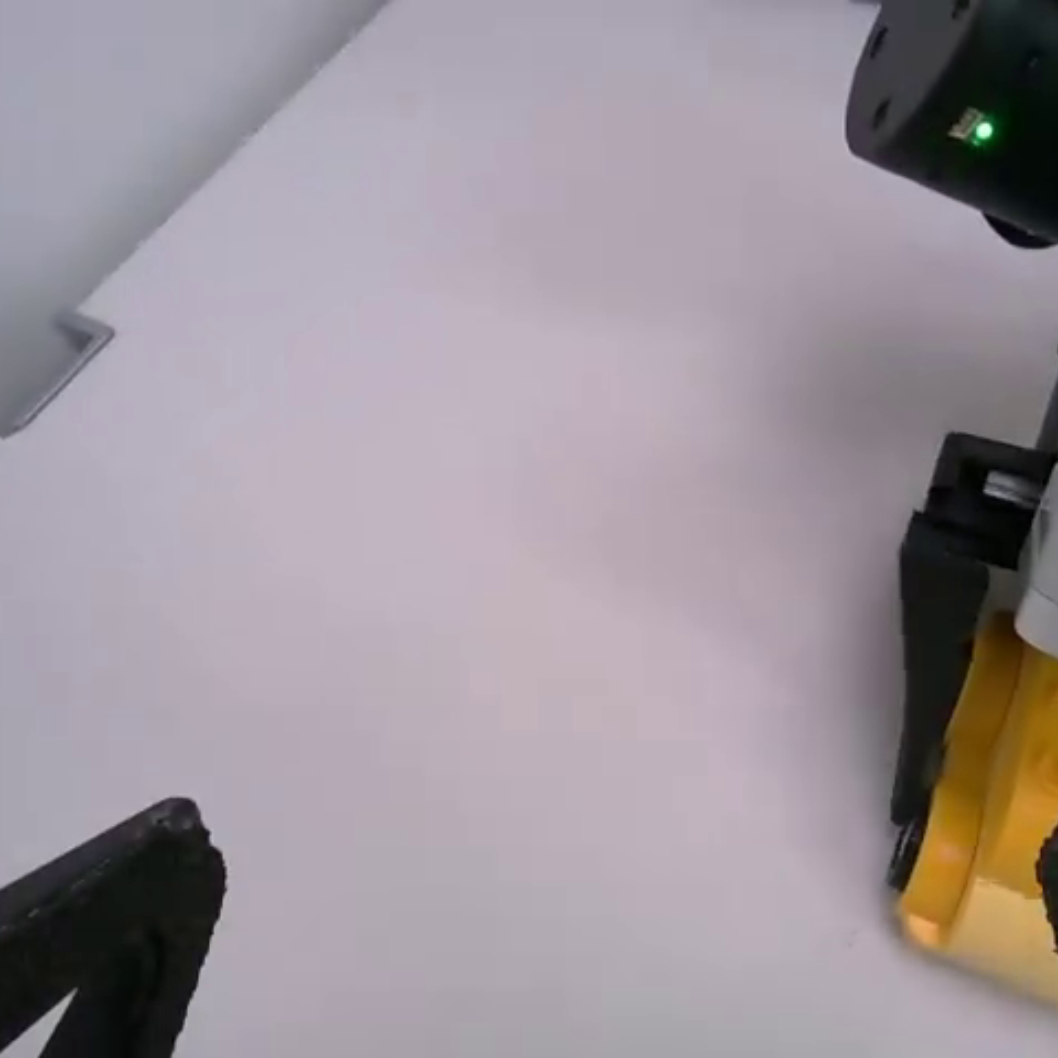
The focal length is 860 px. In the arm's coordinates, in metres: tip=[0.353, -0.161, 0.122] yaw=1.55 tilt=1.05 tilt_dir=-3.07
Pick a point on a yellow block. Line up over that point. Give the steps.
Yellow block: at (1050, 732)
Spot straight below the gripper: (724, 992)
Gap right in the image ≈ 0.081 m
Gap up in the image ≈ 0.047 m
Image right, in the arm's axes = (cos(yaw), sin(yaw)) = (cos(1.55), sin(1.55)) = (0.021, 1.000)
Image up, in the arm's axes = (-sin(yaw), cos(yaw)) = (-1.000, 0.021)
Move = gap right * image right + gap up * image up = 0.081 * (0.021, 1.000) + 0.047 * (-1.000, 0.021) = (-0.045, 0.082) m
Goal = tip + move = (0.353, -0.161) + (-0.045, 0.082) = (0.308, -0.079) m
Distance to move = sqrt((-0.045)^2 + 0.082^2) = 0.094 m
Lined up before the move (within 0.02 m)? 0.094 >= 0.02, so no
